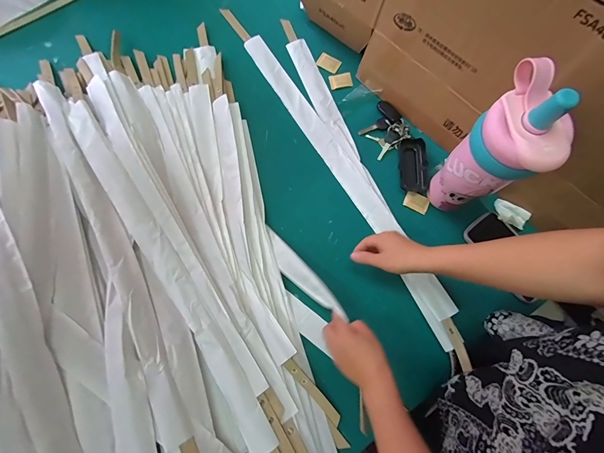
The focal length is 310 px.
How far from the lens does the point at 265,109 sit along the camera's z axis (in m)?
0.678

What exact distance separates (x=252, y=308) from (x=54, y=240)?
31.8 centimetres

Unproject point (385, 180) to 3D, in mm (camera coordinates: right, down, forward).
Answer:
(169, -93, 628)

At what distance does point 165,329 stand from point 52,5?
0.929 m

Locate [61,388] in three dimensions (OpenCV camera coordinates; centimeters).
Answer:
(-29.9, 20.1, 38.3)

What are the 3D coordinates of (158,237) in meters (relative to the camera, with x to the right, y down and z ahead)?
(-0.247, 0.019, 0.530)

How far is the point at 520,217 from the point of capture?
60.2 cm

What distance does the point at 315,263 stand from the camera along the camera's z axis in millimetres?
612

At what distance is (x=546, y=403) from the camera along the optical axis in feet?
0.888

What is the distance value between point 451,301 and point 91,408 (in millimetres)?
565

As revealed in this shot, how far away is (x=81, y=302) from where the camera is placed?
43.4 centimetres

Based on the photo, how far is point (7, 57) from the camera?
0.754m

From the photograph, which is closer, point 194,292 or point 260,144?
point 194,292

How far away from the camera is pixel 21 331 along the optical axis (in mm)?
368

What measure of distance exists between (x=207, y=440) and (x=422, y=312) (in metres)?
0.406

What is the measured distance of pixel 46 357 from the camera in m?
0.383

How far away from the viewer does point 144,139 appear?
1.943 ft

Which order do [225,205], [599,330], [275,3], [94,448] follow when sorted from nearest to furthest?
1. [599,330]
2. [94,448]
3. [225,205]
4. [275,3]

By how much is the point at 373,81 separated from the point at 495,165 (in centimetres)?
36.9

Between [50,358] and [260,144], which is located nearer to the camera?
[50,358]

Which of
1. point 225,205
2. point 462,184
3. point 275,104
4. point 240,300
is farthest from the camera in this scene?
point 275,104

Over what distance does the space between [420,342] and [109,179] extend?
62.3 centimetres

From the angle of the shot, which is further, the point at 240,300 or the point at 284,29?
the point at 284,29
